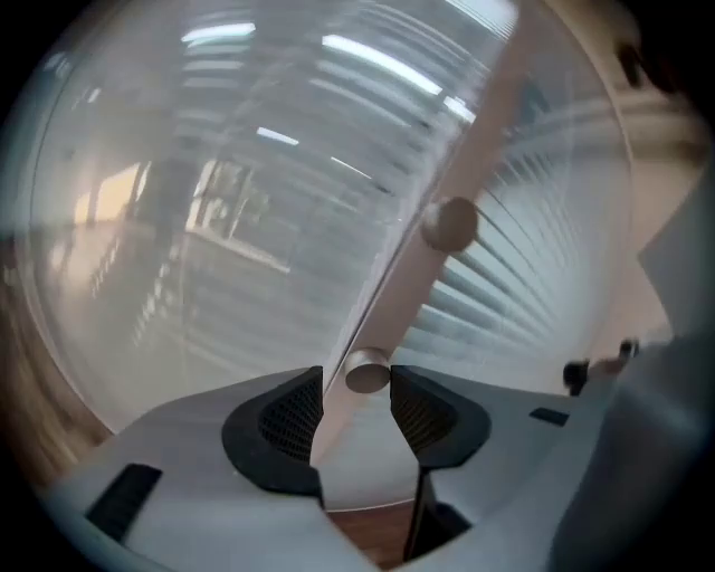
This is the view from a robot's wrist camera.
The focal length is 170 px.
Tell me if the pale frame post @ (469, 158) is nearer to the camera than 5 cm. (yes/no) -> no
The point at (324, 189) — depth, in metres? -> I'd say 0.106 m.
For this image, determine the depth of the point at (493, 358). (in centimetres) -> It's about 18.3 cm away.
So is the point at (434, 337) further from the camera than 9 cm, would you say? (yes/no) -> yes
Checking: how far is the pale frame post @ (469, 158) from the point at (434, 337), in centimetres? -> About 15.4 cm.
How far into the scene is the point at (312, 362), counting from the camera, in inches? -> The camera is 5.6 in from the point at (312, 362).
